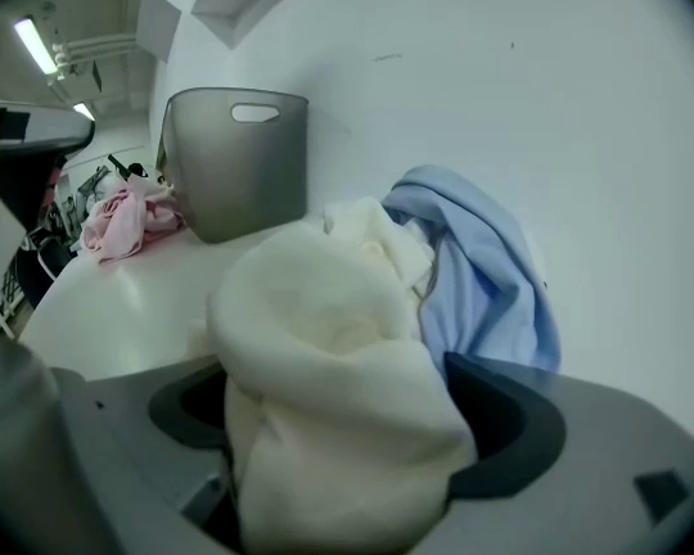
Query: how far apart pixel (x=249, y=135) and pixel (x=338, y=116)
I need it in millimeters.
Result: 153 mm
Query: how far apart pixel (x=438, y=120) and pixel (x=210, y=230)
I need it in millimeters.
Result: 381 mm
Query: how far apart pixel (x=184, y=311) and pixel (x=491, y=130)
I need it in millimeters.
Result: 385 mm
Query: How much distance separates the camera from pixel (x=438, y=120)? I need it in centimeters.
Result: 19.1 cm
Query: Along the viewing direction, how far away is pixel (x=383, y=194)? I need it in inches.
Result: 11.4 in
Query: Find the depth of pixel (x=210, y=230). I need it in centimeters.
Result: 27.7 cm
